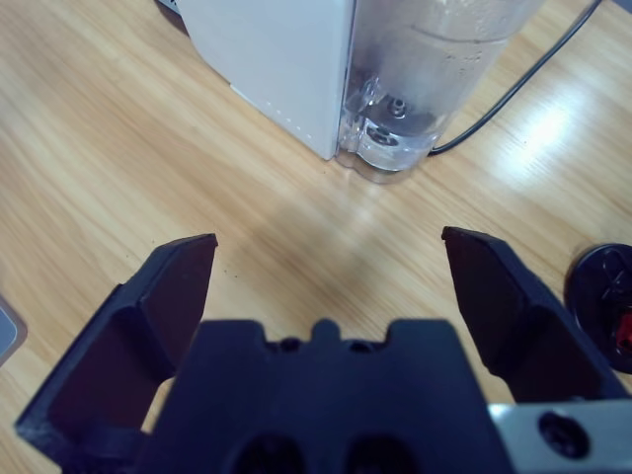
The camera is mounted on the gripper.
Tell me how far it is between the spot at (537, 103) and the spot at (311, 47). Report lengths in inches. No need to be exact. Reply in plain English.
Straight-line distance, the spot at (537, 103) to the spot at (311, 47): 10 inches.
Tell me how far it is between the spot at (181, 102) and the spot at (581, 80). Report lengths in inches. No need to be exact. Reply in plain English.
Straight-line distance, the spot at (181, 102) to the spot at (581, 80): 16 inches.
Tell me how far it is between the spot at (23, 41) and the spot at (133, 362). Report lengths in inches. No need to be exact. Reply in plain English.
Straight-line distance, the spot at (23, 41) to the spot at (133, 362): 17 inches.
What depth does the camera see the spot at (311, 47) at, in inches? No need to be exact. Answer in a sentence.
The spot at (311, 47) appears at a camera distance of 7 inches.
